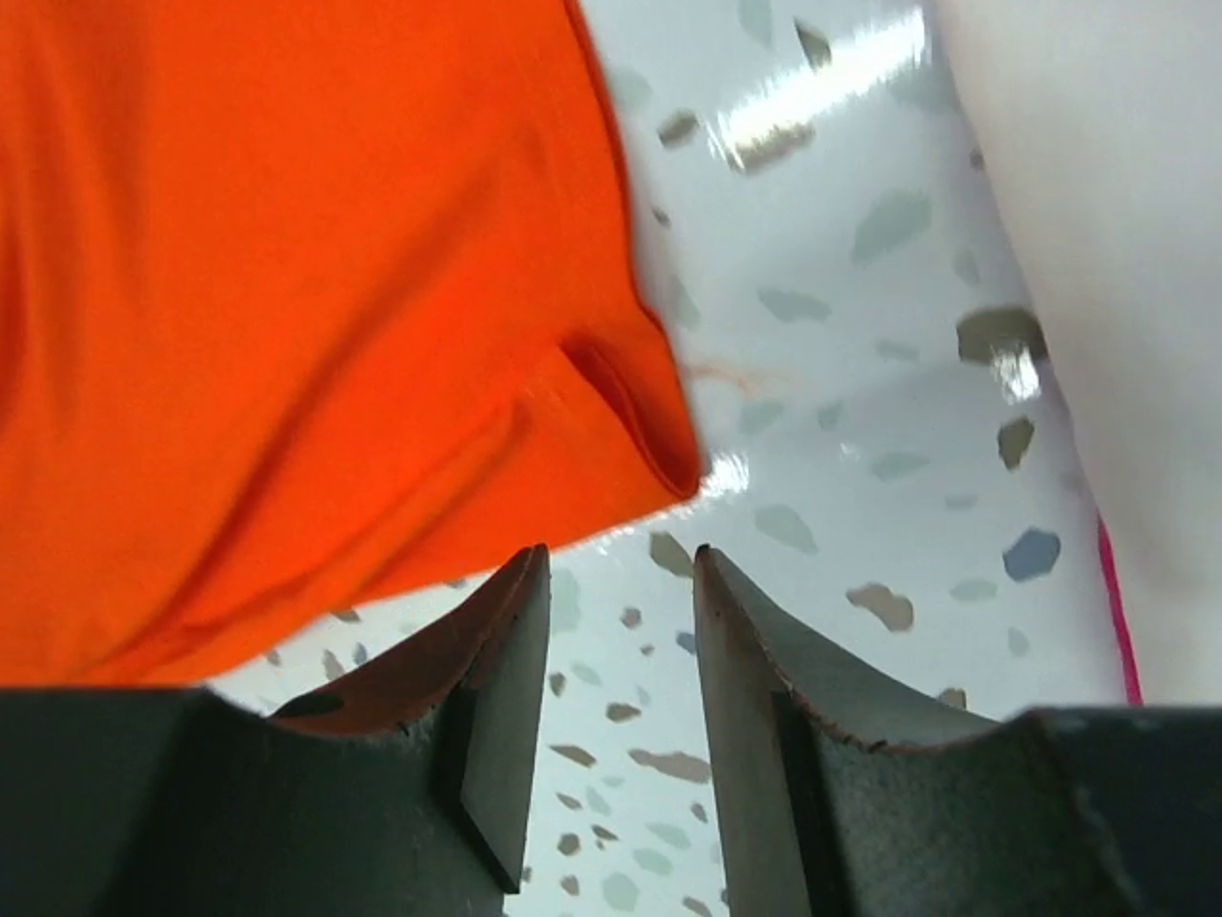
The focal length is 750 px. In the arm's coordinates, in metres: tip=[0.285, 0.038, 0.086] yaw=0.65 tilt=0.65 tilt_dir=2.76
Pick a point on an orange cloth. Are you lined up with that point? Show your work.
Orange cloth: at (333, 352)
Spot straight below the gripper: (716, 455)
Gap right in the image ≈ -0.129 m
Gap up in the image ≈ 0.022 m
Image right, in the arm's axes = (cos(yaw), sin(yaw)) = (cos(0.65), sin(0.65)) = (0.796, 0.605)
Image up, in the arm's axes = (-sin(yaw), cos(yaw)) = (-0.605, 0.796)
Move = gap right × image right + gap up × image up = -0.129 × (0.796, 0.605) + 0.022 × (-0.605, 0.796) = (-0.116, -0.061) m
New position = tip + move = (0.285, 0.038) + (-0.116, -0.061) = (0.169, -0.023) m
Distance to move = √((-0.116)² + (-0.061)²) = 0.131 m
Lined up (within 0.02 m)? 0.131 ≥ 0.02, so no
